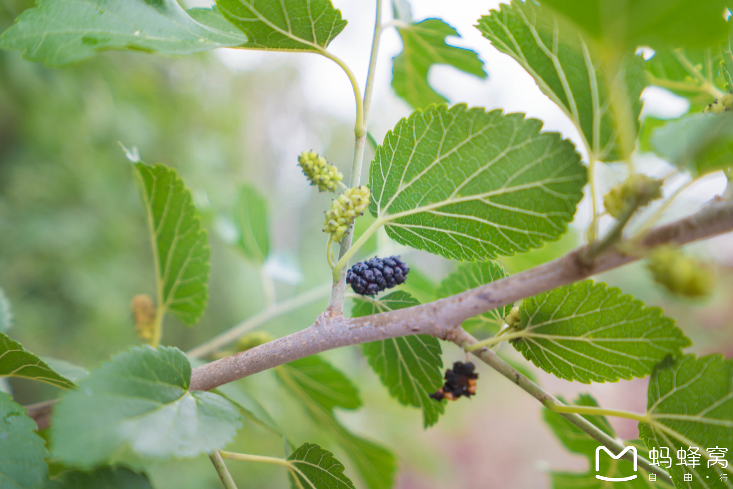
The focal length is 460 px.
In this photo, of the green leaf at <474, 183> and the unripe green mulberry at <632, 194>, the more distant one is the green leaf.
The spot at <66, 14> sits 14.5 cm from the camera.
Along the camera's viewing axis, the spot at <257, 361> is 15.8 cm out.
Looking at the spot at <608, 151> and the spot at <578, 6>, the one further back is the spot at <608, 151>.
